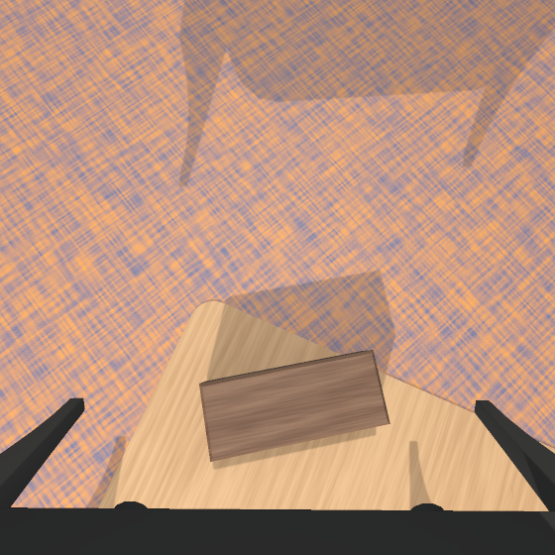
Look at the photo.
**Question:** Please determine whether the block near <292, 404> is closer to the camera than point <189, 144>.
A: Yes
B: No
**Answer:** A

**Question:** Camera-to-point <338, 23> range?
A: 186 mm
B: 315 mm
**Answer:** A

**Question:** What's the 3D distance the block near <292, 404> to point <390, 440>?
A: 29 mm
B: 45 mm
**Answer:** B

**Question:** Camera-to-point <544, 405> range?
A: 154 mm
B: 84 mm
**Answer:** A

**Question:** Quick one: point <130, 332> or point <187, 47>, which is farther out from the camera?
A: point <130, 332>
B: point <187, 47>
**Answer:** B

